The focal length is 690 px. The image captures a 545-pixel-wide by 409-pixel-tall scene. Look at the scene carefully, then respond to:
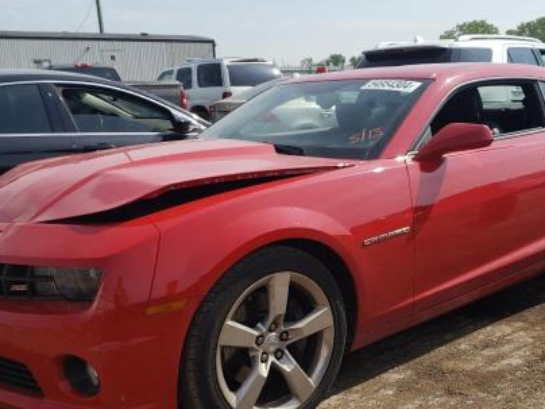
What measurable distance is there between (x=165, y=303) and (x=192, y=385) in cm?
34

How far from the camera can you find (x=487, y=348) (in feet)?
11.3

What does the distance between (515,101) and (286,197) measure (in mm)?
2026

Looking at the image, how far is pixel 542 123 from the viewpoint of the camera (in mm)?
4035

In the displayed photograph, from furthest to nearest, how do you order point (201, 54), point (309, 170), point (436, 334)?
point (201, 54) → point (436, 334) → point (309, 170)

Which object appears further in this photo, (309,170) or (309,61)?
(309,61)

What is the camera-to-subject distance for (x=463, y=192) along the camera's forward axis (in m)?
3.29

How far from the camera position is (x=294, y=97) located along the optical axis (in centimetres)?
393

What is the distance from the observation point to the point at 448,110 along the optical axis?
3.60 meters

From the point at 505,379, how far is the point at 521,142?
1.35 meters

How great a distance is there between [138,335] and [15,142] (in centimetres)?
322

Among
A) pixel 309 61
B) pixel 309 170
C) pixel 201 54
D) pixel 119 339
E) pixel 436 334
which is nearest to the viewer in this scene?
pixel 119 339

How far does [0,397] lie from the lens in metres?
2.55

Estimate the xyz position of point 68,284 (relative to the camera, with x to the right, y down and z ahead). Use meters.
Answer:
(-0.70, 0.27, 2.40)

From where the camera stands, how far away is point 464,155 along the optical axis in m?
3.38

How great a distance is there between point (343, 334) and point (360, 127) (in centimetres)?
105

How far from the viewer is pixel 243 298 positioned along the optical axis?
2.59 metres

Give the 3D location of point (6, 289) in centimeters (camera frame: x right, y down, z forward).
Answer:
(-95, 30, 252)

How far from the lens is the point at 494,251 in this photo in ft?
11.6

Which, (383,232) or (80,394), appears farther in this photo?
(383,232)

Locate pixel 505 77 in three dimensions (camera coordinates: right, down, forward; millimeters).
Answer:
(1332, -726, 3933)

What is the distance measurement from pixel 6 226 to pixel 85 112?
2967mm

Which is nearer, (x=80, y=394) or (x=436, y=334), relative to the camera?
(x=80, y=394)
